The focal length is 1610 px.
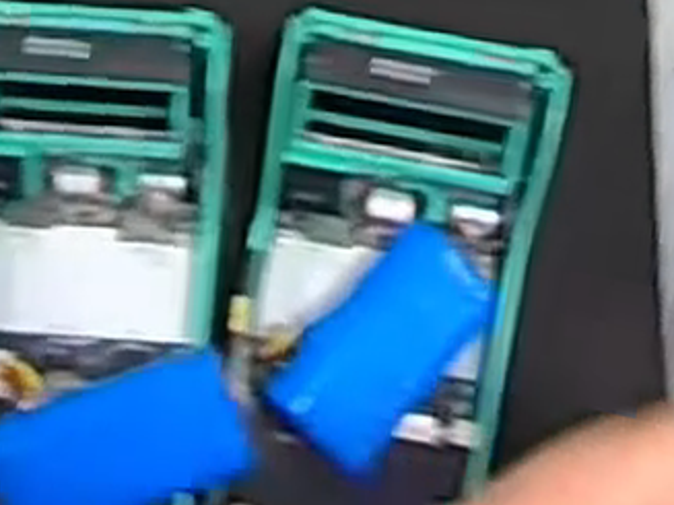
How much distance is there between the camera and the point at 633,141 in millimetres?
498

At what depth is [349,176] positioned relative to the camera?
442 mm

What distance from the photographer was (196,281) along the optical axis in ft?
1.508

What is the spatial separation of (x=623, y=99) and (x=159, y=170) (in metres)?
0.149

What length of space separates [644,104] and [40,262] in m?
0.190

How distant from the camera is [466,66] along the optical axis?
1.408 ft

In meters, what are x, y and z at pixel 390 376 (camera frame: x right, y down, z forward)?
(0.015, 0.034, 0.448)

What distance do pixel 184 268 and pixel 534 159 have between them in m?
0.106

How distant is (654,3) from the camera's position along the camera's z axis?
1.681 ft

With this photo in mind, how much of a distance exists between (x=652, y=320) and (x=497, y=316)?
0.181 feet

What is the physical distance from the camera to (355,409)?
44.3 cm

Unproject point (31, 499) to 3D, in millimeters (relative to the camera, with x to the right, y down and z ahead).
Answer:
(-81, 66, 429)

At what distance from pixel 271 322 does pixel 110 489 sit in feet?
0.227

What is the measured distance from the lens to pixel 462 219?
0.453 m

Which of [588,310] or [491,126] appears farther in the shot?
[588,310]

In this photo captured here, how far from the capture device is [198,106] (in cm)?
43.9

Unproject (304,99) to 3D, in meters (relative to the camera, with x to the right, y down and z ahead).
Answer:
(-0.009, -0.042, 0.438)

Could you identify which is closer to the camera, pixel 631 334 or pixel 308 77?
pixel 308 77

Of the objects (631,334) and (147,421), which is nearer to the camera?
(147,421)

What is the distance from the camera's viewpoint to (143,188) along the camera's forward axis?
1.478ft

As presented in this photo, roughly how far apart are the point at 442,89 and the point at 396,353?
74 mm
